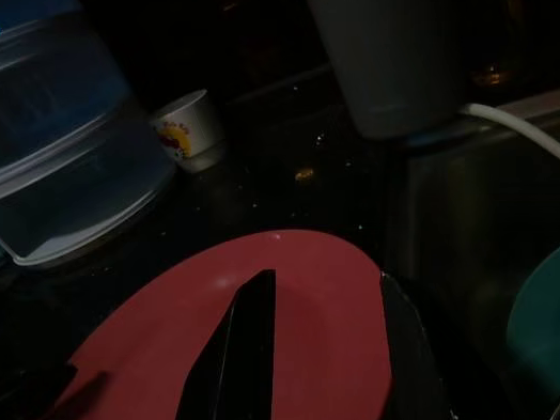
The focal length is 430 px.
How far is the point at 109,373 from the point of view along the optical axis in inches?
11.22

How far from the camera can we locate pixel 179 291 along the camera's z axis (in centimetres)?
32.8

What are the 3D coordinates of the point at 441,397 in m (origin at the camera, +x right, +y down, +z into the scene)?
(0.026, 0.030, 0.066)

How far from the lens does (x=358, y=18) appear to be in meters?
0.361

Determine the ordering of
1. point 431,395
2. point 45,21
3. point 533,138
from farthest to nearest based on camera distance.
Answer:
1. point 45,21
2. point 533,138
3. point 431,395

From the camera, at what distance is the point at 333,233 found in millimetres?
326

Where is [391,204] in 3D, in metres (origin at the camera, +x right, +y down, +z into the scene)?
(0.090, -0.005, 0.342)

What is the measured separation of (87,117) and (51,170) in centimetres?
7.9

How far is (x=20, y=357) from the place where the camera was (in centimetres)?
36.8

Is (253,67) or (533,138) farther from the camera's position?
(253,67)

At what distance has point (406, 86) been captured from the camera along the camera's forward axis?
1.266 ft

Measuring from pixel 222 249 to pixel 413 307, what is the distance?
26.2 cm

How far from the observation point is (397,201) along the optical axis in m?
0.353

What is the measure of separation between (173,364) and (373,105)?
0.288 m

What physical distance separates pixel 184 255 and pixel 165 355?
130 millimetres

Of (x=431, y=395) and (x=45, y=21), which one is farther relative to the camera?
(x=45, y=21)

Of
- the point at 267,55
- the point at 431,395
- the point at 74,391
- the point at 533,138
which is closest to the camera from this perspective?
the point at 431,395

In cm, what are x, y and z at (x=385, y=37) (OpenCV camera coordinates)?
(9.0, -14.7, 36.5)

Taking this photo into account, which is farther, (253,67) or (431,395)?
(253,67)

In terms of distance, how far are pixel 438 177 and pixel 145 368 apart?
0.961ft

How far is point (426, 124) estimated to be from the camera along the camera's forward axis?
405 millimetres

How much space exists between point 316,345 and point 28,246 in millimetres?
455

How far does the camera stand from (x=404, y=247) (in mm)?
315
